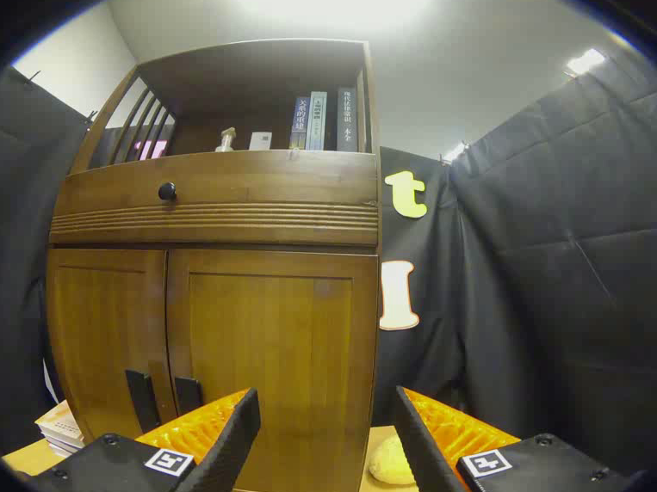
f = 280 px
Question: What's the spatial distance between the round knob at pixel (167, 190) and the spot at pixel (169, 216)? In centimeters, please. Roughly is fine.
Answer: 4 cm.

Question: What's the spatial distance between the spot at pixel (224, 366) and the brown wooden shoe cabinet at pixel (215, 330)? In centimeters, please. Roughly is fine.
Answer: 6 cm.

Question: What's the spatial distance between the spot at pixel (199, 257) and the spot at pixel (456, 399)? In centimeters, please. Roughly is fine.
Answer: 108 cm.

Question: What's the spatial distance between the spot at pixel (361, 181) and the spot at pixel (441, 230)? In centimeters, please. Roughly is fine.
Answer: 95 cm.

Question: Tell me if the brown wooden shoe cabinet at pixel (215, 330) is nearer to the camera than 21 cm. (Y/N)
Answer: N.

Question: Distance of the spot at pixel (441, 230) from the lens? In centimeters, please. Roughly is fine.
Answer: 118 cm.

